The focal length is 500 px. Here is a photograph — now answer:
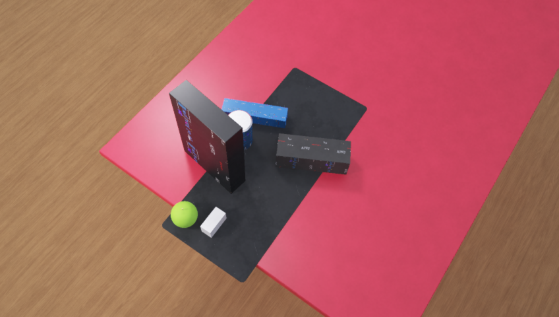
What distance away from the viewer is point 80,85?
8.057ft

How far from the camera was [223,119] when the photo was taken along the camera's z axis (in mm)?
1160

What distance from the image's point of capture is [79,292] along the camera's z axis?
78.36 inches

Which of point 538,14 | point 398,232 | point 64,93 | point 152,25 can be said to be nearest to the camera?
point 398,232

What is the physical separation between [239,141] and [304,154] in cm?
24.9

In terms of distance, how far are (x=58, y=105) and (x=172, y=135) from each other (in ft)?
3.96

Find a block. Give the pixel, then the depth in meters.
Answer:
(213, 222), 1.309 meters

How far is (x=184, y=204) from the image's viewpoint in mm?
1303

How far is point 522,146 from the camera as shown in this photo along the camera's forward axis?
7.843ft

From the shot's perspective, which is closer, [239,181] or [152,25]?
[239,181]

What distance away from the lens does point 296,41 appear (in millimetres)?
1656

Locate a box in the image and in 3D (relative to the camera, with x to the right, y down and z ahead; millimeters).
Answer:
(209, 135), at (-165, -54, 1179)

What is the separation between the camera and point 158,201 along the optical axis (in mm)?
2186

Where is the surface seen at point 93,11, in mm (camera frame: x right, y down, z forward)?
(-1005, -792, 2683)

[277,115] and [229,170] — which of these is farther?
[277,115]

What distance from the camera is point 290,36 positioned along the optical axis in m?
1.67

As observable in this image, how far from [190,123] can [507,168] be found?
170.5 centimetres

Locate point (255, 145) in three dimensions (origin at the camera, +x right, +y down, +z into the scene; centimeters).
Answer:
(-7.1, -3.8, 146.4)

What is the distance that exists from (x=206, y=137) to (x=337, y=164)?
0.39 meters
